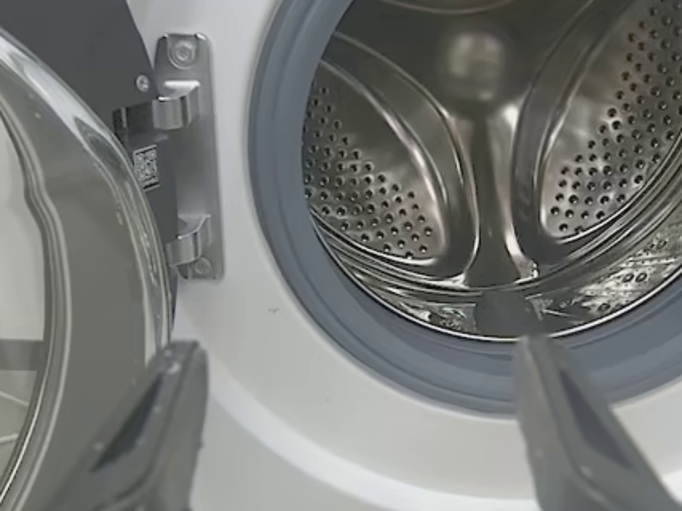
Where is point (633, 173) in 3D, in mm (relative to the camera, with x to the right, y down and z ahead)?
(291, -82, 781)

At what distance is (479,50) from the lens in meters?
0.797

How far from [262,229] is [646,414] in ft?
0.901

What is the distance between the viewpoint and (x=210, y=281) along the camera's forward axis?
0.487 meters

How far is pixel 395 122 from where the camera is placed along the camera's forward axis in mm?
822

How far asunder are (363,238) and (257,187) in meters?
0.414

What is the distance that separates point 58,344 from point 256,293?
0.170 metres

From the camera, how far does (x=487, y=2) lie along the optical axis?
774mm

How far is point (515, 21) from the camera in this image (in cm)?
78.4

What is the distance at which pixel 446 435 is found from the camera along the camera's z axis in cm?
51.9

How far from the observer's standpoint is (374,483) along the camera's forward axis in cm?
52.7

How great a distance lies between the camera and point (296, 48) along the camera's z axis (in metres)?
0.432

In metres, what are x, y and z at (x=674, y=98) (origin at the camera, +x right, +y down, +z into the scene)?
(0.315, -0.149, 0.743)

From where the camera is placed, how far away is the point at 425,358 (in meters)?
0.503

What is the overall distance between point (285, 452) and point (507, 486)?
0.155 metres

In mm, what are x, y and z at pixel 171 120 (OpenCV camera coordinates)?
(-88, -69, 419)
